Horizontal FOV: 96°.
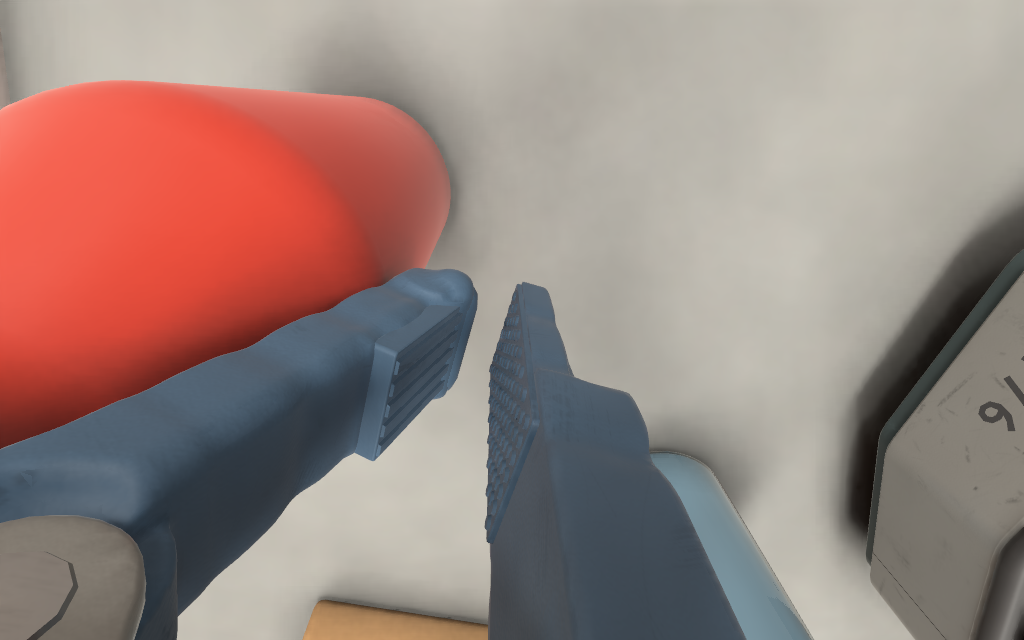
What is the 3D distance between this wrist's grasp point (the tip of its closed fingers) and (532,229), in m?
0.163

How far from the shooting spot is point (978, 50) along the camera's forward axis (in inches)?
10.26

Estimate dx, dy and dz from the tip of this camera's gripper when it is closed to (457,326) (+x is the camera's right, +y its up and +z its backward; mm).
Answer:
(-10, 0, 27)

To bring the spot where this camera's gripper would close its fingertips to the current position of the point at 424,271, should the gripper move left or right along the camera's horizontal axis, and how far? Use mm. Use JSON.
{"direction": "left", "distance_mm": 19}

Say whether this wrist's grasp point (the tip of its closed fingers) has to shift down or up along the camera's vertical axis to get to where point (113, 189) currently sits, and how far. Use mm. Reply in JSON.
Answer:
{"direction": "up", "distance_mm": 24}

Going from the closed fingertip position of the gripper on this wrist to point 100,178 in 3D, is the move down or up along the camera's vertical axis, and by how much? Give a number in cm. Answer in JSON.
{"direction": "up", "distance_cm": 2.6}

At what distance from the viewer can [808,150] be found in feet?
0.920

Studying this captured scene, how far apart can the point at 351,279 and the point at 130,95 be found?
2.08 inches

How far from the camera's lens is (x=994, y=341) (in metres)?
0.268

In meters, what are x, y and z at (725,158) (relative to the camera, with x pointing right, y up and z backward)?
(0.129, 0.098, -0.281)

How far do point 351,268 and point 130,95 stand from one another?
5.1 cm

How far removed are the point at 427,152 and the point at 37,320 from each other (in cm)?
18.6

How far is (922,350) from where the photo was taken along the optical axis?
342 millimetres

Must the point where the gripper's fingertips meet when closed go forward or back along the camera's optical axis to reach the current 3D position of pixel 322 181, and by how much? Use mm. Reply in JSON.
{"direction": "back", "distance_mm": 41}

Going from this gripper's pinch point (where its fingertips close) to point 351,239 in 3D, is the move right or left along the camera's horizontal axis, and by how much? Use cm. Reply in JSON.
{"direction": "left", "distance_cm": 3.3}

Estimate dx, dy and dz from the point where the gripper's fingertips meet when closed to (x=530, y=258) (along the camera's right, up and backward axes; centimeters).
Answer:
(1.6, 4.2, -15.9)

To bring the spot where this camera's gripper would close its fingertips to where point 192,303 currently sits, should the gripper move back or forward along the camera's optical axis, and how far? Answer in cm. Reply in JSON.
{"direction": "back", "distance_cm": 6.6}

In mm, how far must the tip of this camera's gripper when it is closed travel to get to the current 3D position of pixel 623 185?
180

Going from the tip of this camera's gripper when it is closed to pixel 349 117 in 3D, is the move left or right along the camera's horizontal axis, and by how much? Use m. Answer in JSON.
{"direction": "left", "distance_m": 0.053}

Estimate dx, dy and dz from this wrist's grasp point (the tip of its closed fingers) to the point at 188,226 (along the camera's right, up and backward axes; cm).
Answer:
(-5.3, 1.8, 6.4)
